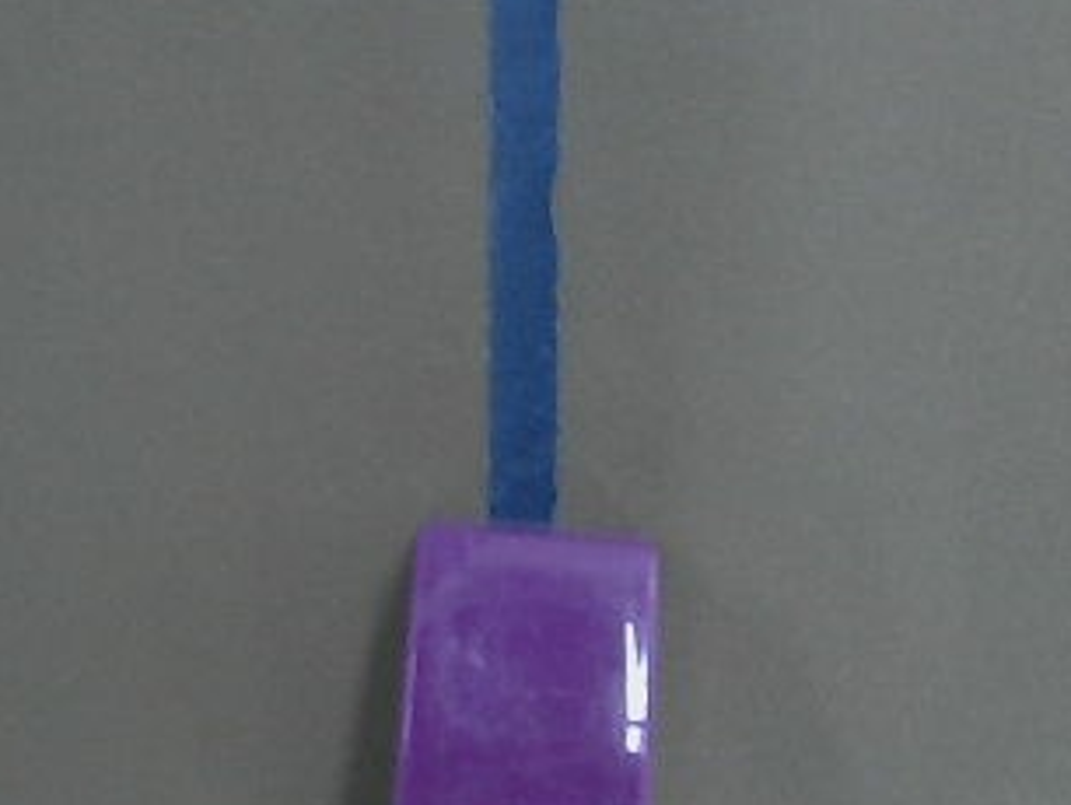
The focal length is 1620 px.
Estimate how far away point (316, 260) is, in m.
0.228
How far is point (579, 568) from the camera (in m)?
0.202
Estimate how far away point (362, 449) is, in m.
0.228
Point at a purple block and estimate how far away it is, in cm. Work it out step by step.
Pixel: (523, 799)
Edge pixels: (405, 725), (650, 734)
Span in pixels = √((650 - 405)² + (734 - 725)²) = 245 px
Actual span ≈ 3.0 cm
Depth = focal length × actual span / span in pixels = 1620 × 3.0 / 245 = 19.8 cm
